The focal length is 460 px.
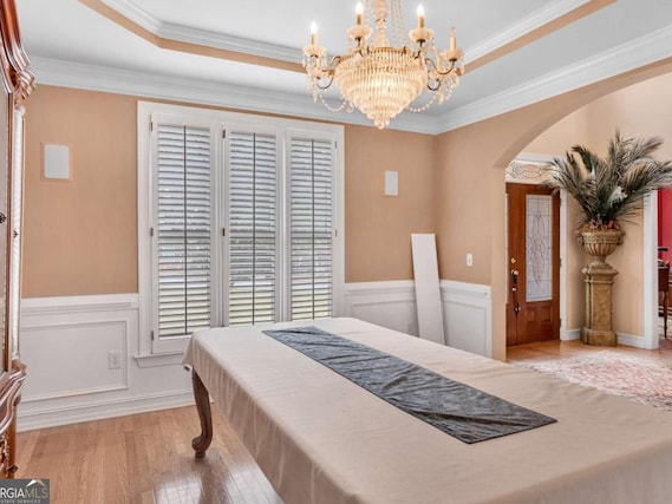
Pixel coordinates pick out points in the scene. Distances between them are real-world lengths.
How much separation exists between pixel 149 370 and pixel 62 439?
730 mm

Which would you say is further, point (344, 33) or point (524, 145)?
point (524, 145)

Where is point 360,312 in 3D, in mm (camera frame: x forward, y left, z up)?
(4529, -248, -596)

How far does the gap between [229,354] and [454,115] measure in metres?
3.40

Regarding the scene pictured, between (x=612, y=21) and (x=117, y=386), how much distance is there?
4.20 m

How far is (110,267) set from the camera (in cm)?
362

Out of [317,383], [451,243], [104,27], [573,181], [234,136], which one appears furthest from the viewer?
[573,181]

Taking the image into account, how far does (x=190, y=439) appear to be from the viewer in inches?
126

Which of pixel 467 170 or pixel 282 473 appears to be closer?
pixel 282 473

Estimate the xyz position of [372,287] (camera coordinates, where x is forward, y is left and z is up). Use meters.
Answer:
(4.57, -0.37, -0.35)

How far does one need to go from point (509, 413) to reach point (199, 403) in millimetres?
1980

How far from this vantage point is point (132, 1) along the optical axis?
276cm

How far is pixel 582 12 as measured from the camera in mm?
2581

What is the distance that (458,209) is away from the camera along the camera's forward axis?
15.0ft

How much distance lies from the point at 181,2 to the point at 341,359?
2.29m

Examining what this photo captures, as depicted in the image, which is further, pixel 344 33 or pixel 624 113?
pixel 624 113

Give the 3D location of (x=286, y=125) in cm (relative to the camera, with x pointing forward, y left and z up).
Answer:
(414, 44, 114)

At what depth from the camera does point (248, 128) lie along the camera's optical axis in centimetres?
399

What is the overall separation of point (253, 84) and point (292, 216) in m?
1.16

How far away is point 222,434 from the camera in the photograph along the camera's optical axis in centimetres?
323

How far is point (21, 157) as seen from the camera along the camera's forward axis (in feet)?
6.42

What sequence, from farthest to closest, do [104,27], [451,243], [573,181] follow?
[573,181] → [451,243] → [104,27]

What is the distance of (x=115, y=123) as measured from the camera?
3.63 metres
